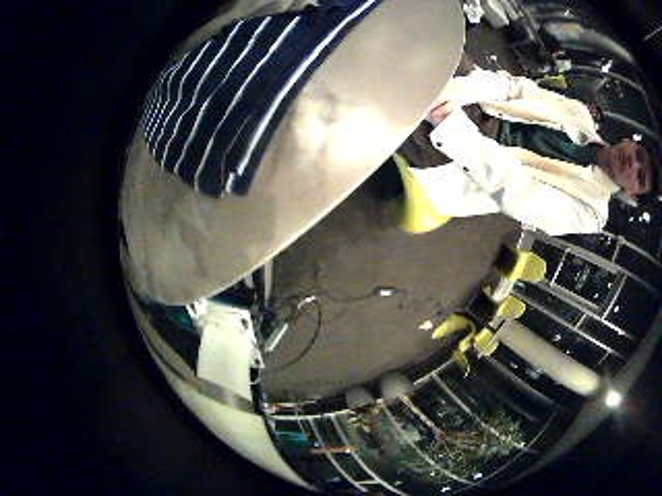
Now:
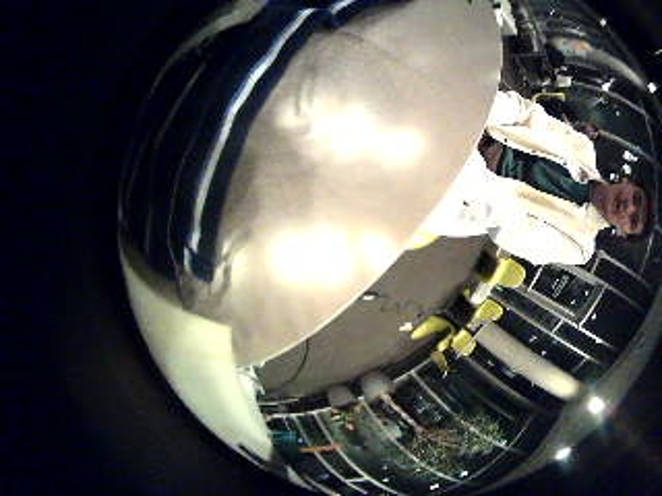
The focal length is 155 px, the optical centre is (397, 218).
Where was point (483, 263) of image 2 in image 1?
[503, 258]
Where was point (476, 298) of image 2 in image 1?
[498, 296]
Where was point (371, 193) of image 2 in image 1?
[357, 110]
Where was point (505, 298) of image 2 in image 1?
[528, 295]
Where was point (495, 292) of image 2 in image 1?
[517, 289]
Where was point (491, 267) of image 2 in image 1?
[512, 262]
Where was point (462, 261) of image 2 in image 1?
[481, 256]
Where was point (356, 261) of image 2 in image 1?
[347, 160]
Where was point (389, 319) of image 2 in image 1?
[408, 316]
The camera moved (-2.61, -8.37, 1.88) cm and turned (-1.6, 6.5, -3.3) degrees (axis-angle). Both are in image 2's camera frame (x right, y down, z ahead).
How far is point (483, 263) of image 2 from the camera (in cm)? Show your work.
In image 1: (503, 258)
Lens distortion: too large to triangulate
Estimated depth: about 233.4 cm
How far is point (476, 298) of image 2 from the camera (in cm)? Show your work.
In image 1: (498, 296)
Lens distortion: too large to triangulate
Estimated depth: about 274.6 cm
